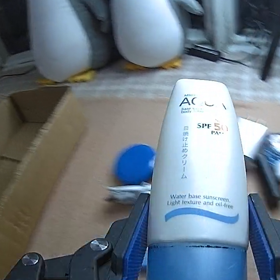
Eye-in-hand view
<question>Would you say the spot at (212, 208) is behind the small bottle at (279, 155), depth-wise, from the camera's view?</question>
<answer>No</answer>
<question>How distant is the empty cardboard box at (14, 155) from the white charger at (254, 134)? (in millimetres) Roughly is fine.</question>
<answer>348</answer>
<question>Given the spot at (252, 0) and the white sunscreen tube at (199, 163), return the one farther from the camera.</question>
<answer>spot at (252, 0)</answer>
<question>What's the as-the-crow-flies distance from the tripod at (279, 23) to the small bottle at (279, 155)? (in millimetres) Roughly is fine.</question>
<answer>202</answer>
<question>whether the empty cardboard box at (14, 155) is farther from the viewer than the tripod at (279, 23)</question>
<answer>Yes</answer>
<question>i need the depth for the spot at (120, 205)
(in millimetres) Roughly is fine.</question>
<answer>251</answer>
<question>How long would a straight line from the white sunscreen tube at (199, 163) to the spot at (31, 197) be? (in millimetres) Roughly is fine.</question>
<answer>209</answer>
